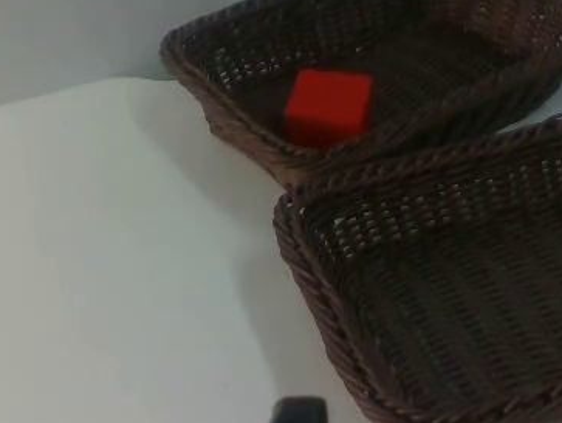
<question>So how far away from us is the red cube at (325,107) in this picture? Give it in cm. Leave out the unit.</question>
<answer>60.3</answer>
<question>depth of the point at (59,209)
Give it in cm. Leave out the unit.</question>
<answer>64.6</answer>
<question>Looking at this photo, what's the depth of the point at (443,422)? Give it in cm. Leave out the unit.</question>
<answer>42.5</answer>
<question>nearer the camera? the point at (250,0) or the point at (404,327)</question>
<answer>point at (404,327)</answer>
<question>How far away does the point at (75,366) sit from the point where this was shot? Give it in cm. Leave out the unit.</question>
<answer>54.3</answer>
<question>Range to the point at (519,98)? Give it in cm. Leave out the unit.</question>
<answer>65.1</answer>
<question>What is the distance between the red cube at (325,107) and the point at (443,422), measured point to point? Give it in cm. Leave out the unit.</question>
<answer>24.3</answer>
<question>From the camera's point of view, is the point at (536,103) more than 40 cm away? (Y/N)</question>
<answer>Y</answer>
